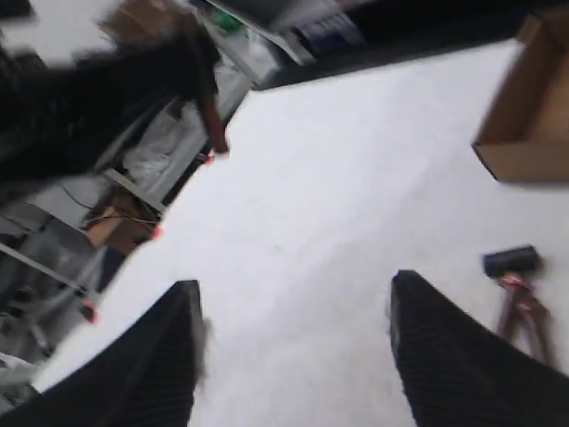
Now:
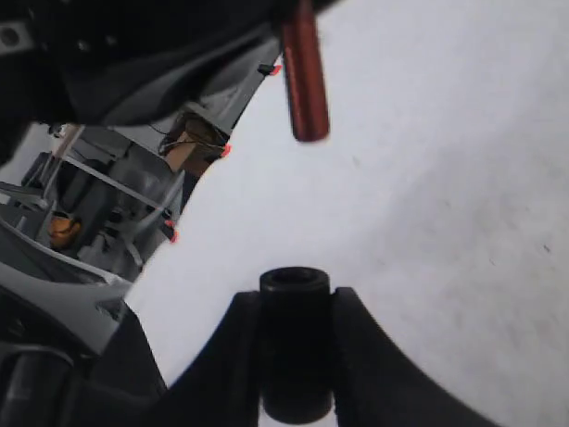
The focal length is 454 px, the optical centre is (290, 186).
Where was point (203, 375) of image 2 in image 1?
on the gripper
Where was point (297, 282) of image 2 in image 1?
moved
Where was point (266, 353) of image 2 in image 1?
on the gripper
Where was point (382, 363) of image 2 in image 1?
on the gripper
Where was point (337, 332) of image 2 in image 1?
on the gripper
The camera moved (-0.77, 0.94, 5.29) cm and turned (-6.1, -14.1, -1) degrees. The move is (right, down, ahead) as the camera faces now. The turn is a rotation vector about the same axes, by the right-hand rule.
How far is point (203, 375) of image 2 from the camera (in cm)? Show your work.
In image 1: it moves with the camera, so can't triangulate
Depth ≈ 7.9 cm
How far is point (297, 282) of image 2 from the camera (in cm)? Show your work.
In image 1: it moved, so can't triangulate
Depth ≈ 11.0 cm
